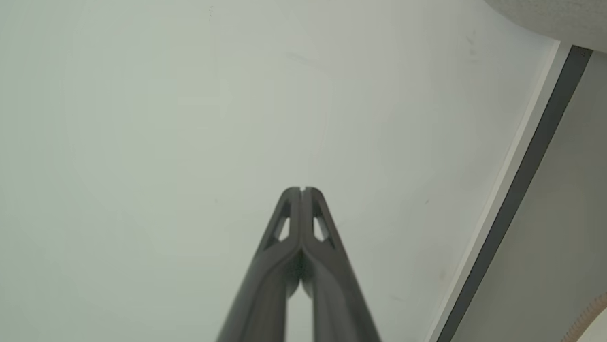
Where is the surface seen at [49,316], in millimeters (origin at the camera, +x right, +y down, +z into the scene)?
(-604, 345, 762)

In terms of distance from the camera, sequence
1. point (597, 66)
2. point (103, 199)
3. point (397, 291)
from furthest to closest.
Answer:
point (397, 291) > point (103, 199) > point (597, 66)

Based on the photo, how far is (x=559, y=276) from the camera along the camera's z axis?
1.853 ft

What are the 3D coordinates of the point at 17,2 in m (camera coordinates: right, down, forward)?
(-0.412, -0.243, 0.463)

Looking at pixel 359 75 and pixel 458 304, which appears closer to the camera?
pixel 359 75

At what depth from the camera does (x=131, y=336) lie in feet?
2.64

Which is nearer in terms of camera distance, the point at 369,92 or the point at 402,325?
the point at 369,92

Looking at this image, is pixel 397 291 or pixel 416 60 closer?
pixel 416 60

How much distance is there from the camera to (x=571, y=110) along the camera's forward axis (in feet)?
1.85

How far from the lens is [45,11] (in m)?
0.47

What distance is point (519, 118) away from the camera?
1.888 feet

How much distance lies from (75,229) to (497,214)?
0.85 meters

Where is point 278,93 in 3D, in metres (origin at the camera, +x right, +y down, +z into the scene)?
(-0.042, -0.126, 0.541)

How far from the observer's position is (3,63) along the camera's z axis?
500 mm

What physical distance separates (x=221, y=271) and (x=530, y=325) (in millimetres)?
631

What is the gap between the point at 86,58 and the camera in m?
0.51

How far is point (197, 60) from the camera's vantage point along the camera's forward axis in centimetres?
51.4

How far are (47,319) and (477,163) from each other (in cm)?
101.4

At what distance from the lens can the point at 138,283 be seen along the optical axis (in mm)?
723

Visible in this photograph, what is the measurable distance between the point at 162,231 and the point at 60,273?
26.6cm

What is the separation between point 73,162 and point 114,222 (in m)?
0.14

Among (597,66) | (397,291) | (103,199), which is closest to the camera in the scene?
(597,66)

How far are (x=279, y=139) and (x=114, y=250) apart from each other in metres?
0.42
